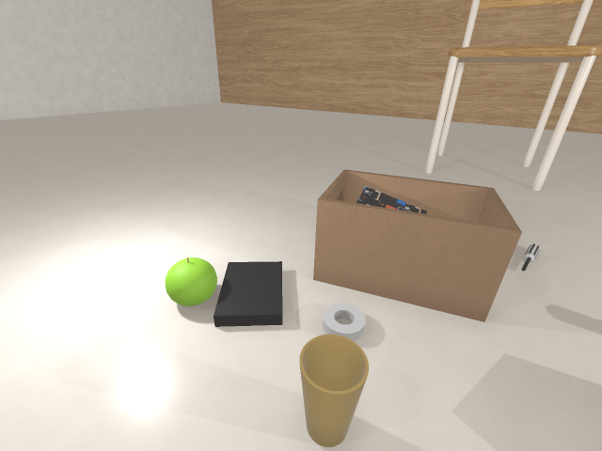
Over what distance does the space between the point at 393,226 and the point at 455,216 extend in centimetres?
22.6

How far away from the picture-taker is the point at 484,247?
0.438 metres

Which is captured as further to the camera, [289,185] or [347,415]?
[289,185]

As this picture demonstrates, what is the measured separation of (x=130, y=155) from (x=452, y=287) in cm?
146.9

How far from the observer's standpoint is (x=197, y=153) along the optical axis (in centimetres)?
146.4

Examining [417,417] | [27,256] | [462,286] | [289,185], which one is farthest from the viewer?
[289,185]

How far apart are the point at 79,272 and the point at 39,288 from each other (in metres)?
0.064

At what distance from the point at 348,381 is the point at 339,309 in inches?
6.19

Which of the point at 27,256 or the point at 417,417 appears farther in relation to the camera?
the point at 27,256

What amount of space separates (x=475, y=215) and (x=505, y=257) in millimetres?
190

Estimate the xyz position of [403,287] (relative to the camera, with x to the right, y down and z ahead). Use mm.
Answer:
(179, 108, 515)

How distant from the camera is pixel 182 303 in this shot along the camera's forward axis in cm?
47.8

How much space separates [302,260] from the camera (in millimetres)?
639

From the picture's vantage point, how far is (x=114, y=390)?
1.213ft

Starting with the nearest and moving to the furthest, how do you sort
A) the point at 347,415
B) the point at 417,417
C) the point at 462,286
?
the point at 347,415, the point at 417,417, the point at 462,286

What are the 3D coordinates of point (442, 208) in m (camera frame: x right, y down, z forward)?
(0.298, -0.037, 0.619)

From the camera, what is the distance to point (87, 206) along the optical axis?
0.868 meters

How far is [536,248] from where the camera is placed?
67.3 centimetres

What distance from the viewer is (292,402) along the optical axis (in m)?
0.361

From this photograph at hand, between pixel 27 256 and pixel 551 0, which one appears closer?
pixel 27 256

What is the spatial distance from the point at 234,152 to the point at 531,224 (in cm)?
124.9

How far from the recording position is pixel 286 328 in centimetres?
46.7

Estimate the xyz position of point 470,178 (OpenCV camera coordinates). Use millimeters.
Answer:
(696, -195, 1207)
